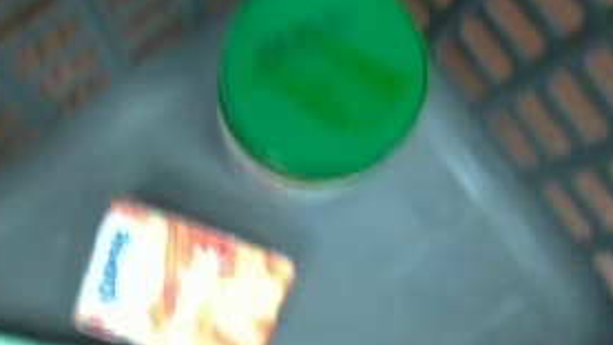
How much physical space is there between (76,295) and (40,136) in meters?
0.07

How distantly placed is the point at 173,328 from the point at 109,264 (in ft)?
0.11

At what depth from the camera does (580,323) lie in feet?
1.01

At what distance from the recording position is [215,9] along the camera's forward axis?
0.29m

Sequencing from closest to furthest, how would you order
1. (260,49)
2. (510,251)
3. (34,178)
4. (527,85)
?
1. (260,49)
2. (527,85)
3. (34,178)
4. (510,251)

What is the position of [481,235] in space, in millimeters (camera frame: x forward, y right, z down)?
(313, 74, 28)

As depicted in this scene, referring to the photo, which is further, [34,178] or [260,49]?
[34,178]

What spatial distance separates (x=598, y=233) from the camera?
0.28 meters

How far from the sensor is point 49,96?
0.26 metres

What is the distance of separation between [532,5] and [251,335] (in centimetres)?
15.1

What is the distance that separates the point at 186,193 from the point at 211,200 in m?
0.01

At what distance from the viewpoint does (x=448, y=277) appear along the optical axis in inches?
12.16

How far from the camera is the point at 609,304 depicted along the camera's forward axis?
0.30 metres

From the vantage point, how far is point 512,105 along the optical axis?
28.2 cm

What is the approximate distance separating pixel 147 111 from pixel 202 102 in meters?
0.02

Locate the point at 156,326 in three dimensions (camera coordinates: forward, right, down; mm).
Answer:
(266, -58, 59)

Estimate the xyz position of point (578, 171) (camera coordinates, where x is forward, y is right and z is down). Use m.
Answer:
(0.272, 0.099, 0.000)

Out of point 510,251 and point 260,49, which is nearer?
point 260,49

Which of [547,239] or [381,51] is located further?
[547,239]

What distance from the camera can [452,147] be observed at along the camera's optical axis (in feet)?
1.03

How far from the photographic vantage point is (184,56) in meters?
0.30

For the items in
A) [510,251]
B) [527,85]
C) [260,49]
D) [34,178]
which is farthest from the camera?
[510,251]
